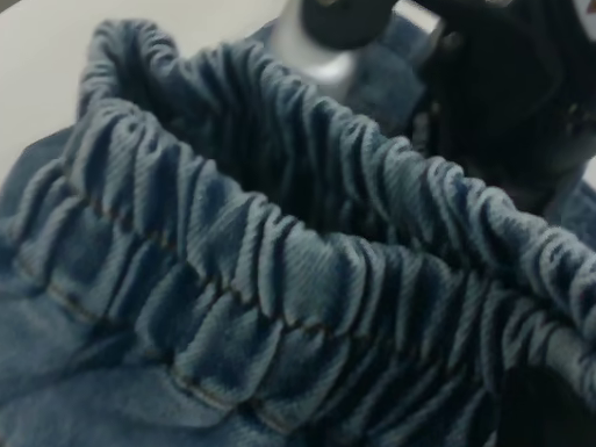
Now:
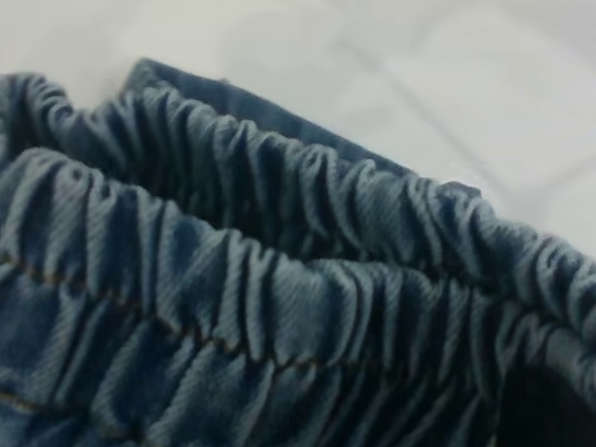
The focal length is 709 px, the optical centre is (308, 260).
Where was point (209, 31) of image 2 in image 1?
out of view
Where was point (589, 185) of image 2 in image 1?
out of view
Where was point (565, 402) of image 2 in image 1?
on the gripper
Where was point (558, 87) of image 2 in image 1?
out of view
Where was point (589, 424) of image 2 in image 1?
on the gripper
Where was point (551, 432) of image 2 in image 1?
on the gripper
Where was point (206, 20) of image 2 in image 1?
out of view
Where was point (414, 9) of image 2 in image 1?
out of view
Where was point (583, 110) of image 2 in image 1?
out of view
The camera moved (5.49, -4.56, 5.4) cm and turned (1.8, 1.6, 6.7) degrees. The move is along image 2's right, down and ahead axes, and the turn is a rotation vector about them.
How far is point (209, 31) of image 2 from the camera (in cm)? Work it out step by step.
Match in image 1: out of view, so can't triangulate
Depth by eye ≈ 31.7 cm
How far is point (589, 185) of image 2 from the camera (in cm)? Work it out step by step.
Match in image 1: out of view, so can't triangulate
Depth by eye ≈ 32.9 cm
